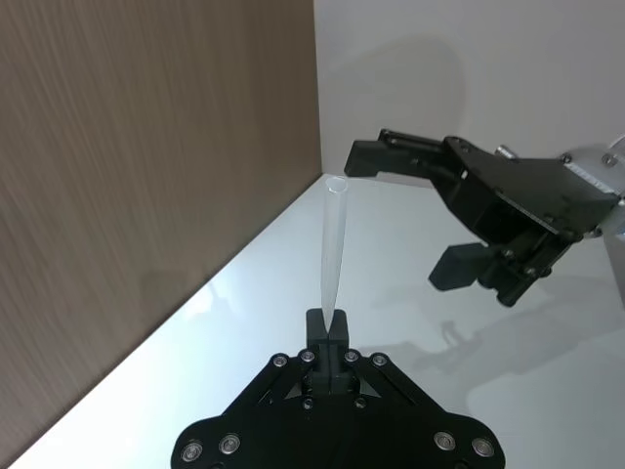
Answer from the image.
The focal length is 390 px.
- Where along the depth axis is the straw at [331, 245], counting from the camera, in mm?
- 148 millimeters
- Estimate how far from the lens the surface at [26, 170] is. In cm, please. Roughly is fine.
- 30 centimeters
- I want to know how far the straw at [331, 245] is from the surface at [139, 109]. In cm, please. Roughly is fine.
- 32 centimeters
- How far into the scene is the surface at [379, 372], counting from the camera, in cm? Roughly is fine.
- 15 centimeters
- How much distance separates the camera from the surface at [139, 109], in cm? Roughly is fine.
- 38 centimeters
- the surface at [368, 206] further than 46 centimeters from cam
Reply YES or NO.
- YES
